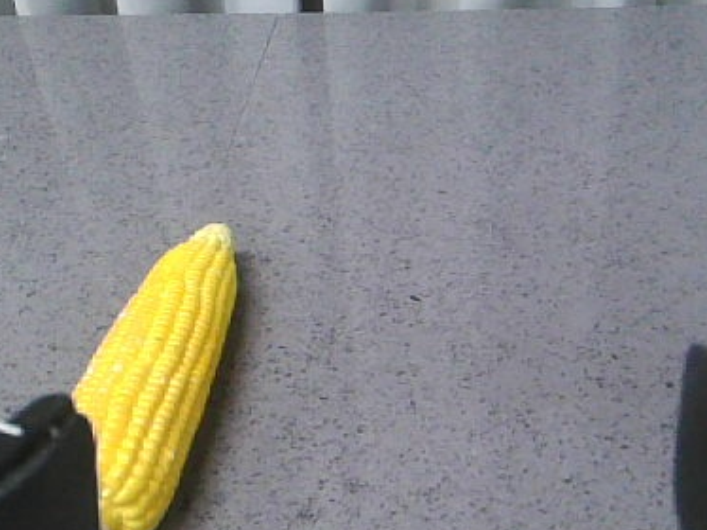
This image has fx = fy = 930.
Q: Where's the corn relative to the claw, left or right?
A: Left
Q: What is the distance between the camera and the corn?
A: 0.359m
